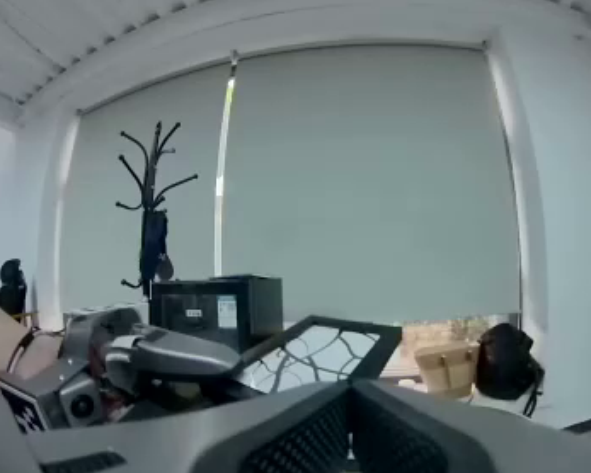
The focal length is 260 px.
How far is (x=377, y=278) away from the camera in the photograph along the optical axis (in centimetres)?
124.1

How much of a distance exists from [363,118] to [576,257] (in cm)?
137.5

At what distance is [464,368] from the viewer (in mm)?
950

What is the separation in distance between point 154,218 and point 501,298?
66.51 inches

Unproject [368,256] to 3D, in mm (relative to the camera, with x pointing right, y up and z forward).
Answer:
(369, -99, 1265)

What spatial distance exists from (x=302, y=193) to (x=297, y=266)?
39.3 centimetres

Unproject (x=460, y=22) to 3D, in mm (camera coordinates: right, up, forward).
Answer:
(943, 1375, 1135)

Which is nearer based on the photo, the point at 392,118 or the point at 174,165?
the point at 392,118

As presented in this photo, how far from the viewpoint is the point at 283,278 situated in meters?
1.36

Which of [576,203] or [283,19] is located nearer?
[576,203]

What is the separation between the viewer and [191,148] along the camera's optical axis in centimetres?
162.8

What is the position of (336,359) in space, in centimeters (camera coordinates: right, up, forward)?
(2.8, -9.3, 18.0)

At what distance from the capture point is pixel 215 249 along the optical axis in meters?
1.49

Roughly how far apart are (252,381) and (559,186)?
1529 mm

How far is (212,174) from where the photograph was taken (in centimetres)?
155.7

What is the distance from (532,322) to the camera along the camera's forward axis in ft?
3.05

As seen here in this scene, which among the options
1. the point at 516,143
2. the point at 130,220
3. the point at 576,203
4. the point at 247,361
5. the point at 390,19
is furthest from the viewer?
the point at 130,220

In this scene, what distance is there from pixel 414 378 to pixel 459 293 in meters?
0.53

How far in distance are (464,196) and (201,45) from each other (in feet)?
6.48

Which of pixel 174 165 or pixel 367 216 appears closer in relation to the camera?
pixel 367 216

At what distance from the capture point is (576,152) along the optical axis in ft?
2.73

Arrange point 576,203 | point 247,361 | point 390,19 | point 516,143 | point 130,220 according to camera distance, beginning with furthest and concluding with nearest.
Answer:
point 130,220
point 390,19
point 516,143
point 576,203
point 247,361

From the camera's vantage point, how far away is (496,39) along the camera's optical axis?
3.531 ft
